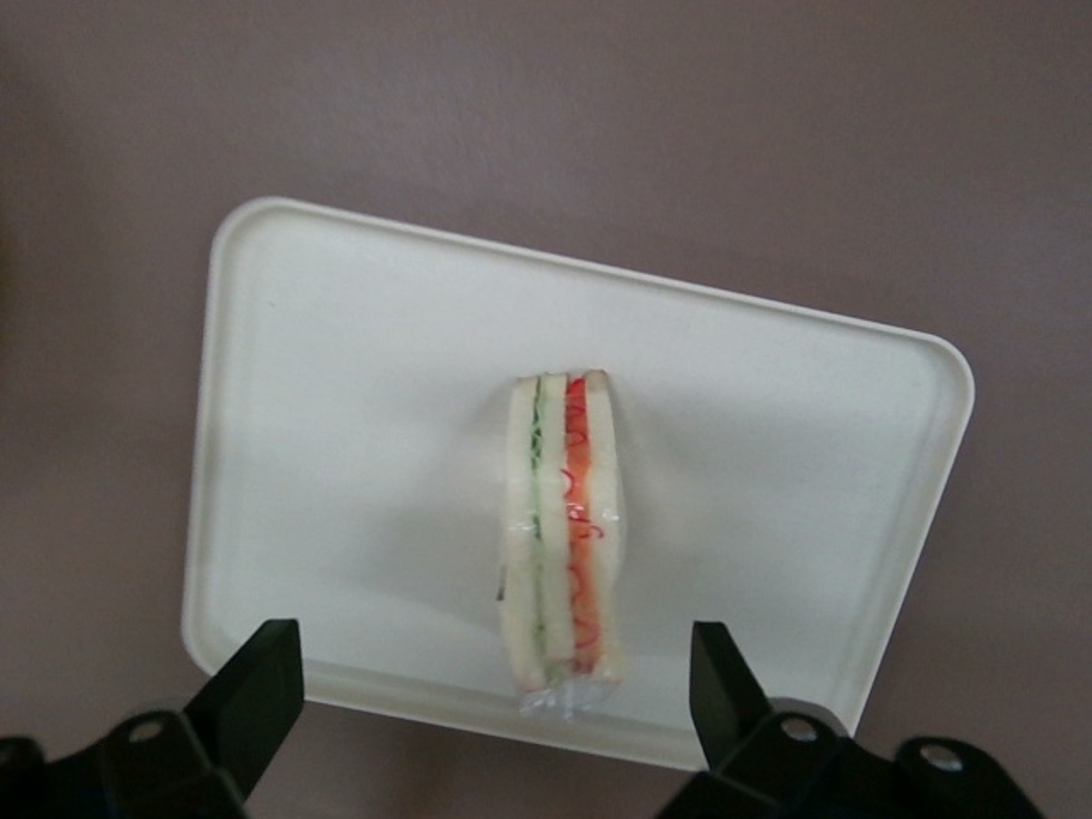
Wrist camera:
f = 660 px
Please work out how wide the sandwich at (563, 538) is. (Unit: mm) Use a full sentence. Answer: A gripper closing on the sandwich at (563, 538) needs an opening of about 51 mm.
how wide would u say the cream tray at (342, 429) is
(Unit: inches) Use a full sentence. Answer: The true width of the cream tray at (342, 429) is 10.6 in.
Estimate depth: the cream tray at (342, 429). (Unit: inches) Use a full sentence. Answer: The cream tray at (342, 429) has a depth from the camera of 13.5 in.
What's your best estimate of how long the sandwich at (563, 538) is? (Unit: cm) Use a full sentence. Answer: The longest side of the sandwich at (563, 538) is approximately 15.3 cm.
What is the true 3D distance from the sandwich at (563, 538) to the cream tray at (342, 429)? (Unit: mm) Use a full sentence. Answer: The actual distance between the sandwich at (563, 538) and the cream tray at (342, 429) is close to 140 mm.
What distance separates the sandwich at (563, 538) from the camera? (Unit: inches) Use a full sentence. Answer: The range from the camera to the sandwich at (563, 538) is 10.8 in.
